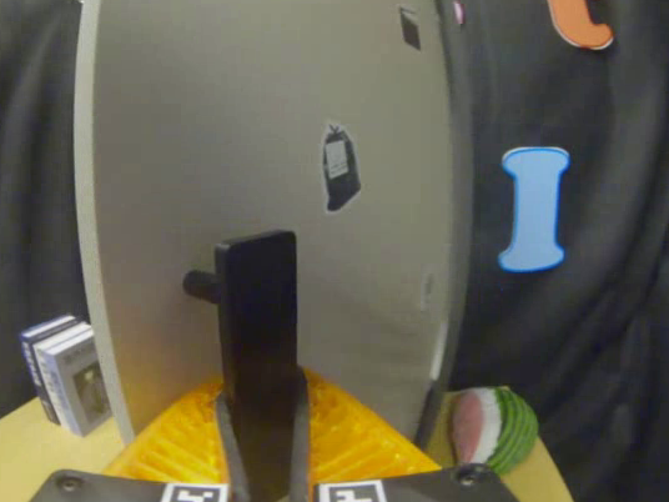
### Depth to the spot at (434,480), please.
72 millimeters

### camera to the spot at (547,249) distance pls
800 millimeters

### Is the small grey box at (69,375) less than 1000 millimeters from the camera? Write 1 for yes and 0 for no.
1

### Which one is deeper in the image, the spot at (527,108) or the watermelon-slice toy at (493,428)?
the spot at (527,108)

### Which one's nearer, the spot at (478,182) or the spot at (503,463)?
the spot at (503,463)

